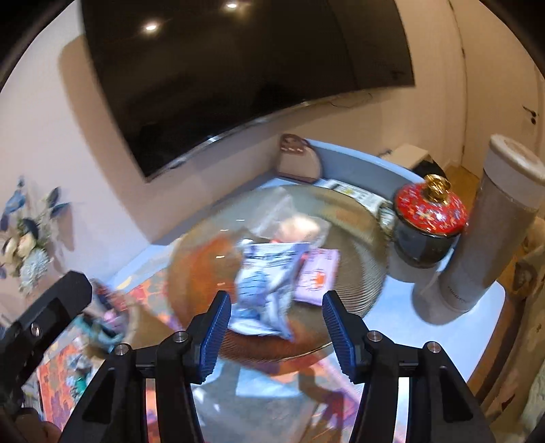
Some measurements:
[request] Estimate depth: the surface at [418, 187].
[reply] 22.0 cm
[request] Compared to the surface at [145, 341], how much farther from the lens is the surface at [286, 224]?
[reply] 15.7 cm
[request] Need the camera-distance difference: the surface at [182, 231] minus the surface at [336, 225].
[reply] 12.0 cm
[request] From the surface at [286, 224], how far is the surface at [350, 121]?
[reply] 54.4 cm
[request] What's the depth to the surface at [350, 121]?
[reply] 60.4 cm
